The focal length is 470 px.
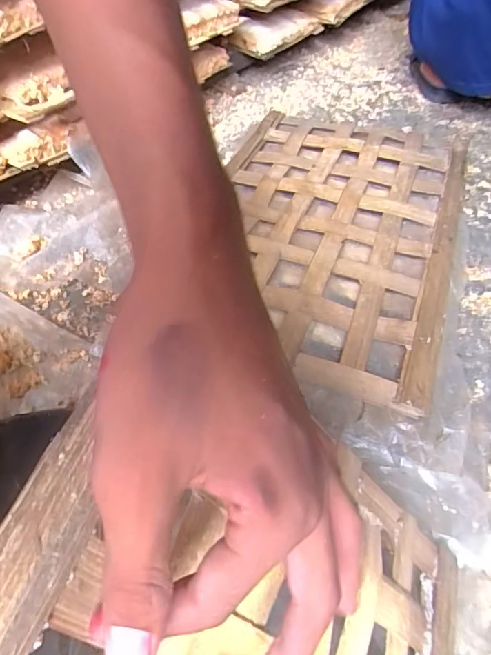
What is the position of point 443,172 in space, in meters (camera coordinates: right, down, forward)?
(0.304, -0.240, 0.720)

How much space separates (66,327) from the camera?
57.2 cm

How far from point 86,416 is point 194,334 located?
0.07 m

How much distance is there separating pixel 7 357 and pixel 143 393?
18.67 inches

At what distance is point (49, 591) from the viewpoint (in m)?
0.15

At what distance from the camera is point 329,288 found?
1.811ft

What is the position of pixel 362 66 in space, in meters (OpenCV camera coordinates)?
(0.281, -0.627, 1.123)

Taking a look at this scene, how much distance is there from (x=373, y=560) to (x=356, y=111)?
36.11 inches

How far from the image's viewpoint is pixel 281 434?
14.1 cm

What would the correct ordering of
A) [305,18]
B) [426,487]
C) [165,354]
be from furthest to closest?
[305,18]
[426,487]
[165,354]

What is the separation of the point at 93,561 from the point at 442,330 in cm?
43.4

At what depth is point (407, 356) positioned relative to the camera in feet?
1.56

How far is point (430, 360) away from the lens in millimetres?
467

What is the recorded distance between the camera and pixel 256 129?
79.1cm

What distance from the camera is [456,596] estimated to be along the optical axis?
370mm

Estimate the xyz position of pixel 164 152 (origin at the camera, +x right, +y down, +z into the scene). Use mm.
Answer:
(-25, -54, 144)

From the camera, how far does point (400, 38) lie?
1251 millimetres

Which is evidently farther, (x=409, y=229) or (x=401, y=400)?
(x=409, y=229)

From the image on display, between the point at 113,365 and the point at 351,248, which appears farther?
the point at 351,248

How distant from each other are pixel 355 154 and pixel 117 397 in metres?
0.70

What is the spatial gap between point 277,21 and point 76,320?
0.80m

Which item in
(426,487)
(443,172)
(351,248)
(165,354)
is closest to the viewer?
(165,354)

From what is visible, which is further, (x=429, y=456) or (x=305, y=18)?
(x=305, y=18)
